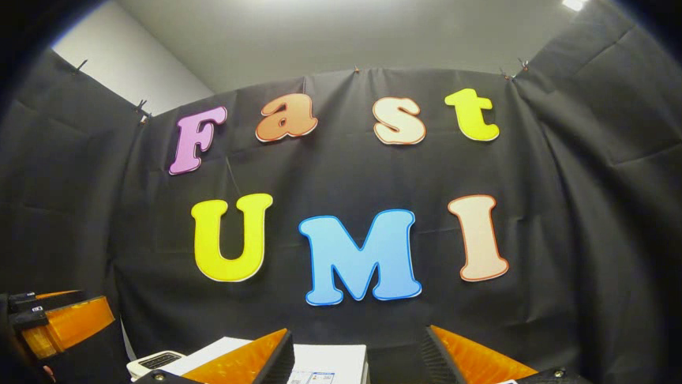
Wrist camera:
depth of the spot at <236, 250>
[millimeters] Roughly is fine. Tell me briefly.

Roughly 717 mm.

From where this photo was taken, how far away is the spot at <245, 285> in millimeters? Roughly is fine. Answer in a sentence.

I'd say 687 mm.

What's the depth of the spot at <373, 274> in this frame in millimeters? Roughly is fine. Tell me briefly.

Approximately 694 mm.

